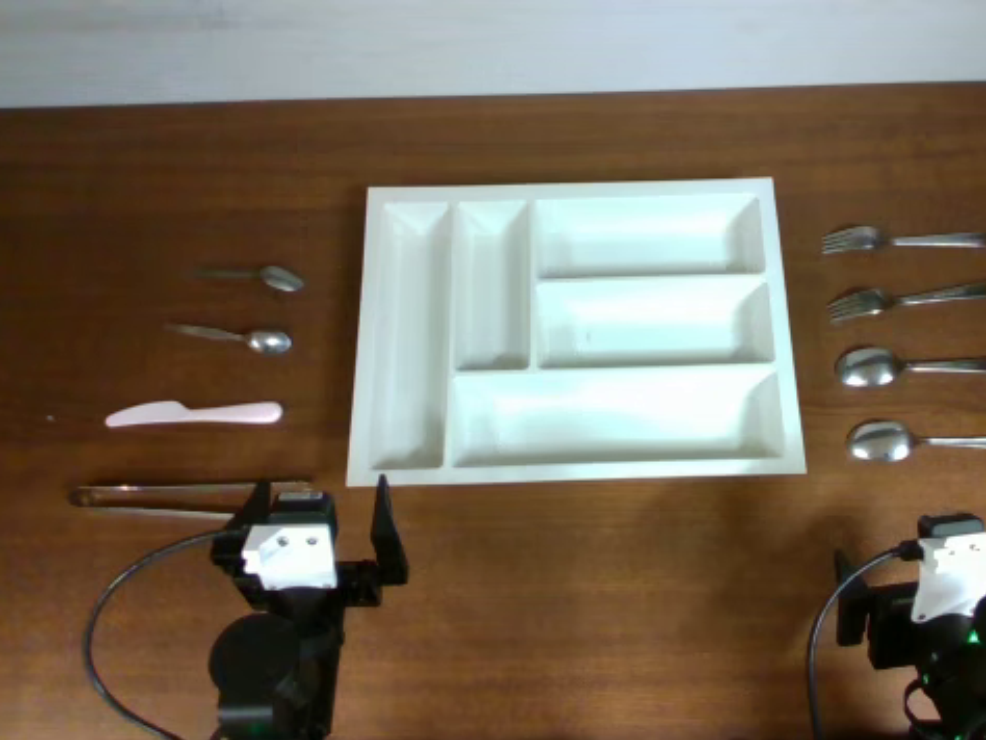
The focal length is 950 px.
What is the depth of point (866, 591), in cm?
74.4
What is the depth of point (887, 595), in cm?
73.8
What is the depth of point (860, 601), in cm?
74.4
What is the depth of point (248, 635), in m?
0.616
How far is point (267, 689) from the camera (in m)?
0.595
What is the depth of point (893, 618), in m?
0.729
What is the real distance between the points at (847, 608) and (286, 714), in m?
0.422
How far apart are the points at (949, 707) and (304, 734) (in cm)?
44.6
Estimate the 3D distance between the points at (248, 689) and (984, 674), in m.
0.476
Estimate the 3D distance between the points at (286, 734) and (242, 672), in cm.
5.2
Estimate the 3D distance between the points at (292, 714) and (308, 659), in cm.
3.6
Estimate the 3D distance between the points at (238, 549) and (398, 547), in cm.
11.9
